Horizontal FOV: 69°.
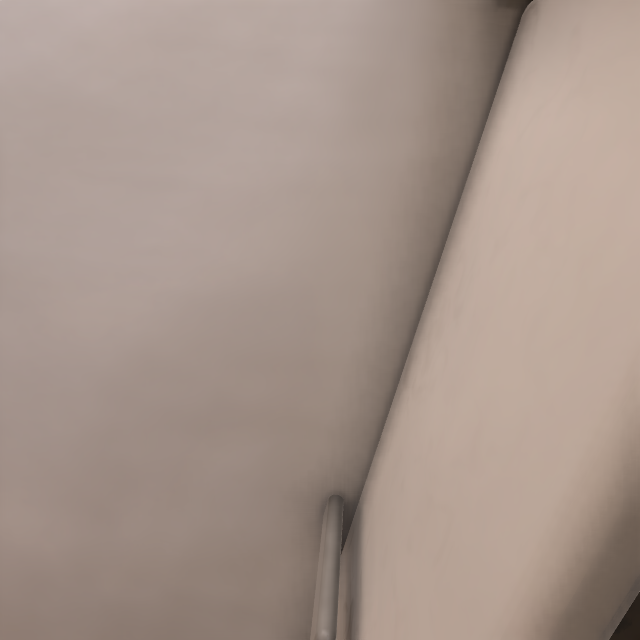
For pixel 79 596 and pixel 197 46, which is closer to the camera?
pixel 197 46

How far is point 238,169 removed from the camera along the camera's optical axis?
31.3 centimetres

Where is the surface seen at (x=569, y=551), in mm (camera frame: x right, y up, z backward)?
(61, -57, -115)

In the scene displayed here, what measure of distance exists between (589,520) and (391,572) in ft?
0.52

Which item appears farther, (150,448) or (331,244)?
(150,448)

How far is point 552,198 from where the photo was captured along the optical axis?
16.6cm

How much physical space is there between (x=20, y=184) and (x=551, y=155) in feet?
1.10

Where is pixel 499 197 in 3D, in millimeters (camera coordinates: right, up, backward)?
(87, 59, -226)

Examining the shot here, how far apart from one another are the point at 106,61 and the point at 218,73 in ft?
0.24

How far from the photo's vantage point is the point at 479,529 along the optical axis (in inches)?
6.14

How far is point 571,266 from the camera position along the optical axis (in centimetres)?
14.0

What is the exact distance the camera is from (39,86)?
1.006 ft

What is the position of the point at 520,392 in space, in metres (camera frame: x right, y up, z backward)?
(0.065, -0.024, -0.152)

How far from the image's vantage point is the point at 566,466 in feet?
0.39

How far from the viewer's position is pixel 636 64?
0.13 m

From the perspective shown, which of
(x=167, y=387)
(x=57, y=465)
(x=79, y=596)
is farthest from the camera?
(x=79, y=596)

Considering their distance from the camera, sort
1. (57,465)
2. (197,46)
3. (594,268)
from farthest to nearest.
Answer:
1. (57,465)
2. (197,46)
3. (594,268)

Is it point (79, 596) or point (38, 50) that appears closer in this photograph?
point (38, 50)

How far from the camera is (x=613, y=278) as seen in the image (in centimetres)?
11.8

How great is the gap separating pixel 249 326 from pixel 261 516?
0.569ft

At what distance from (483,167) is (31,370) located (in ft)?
1.20

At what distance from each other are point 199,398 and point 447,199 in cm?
23.7

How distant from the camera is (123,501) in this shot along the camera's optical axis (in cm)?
41.0
